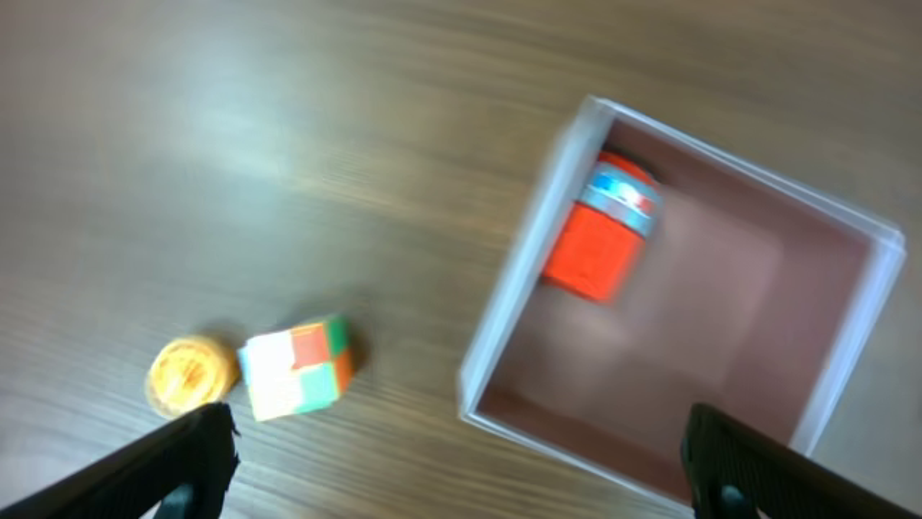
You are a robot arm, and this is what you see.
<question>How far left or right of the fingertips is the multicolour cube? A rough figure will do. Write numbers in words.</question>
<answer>Left: ten centimetres</answer>
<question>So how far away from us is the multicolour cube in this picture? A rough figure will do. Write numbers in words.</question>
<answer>Thirty centimetres</answer>
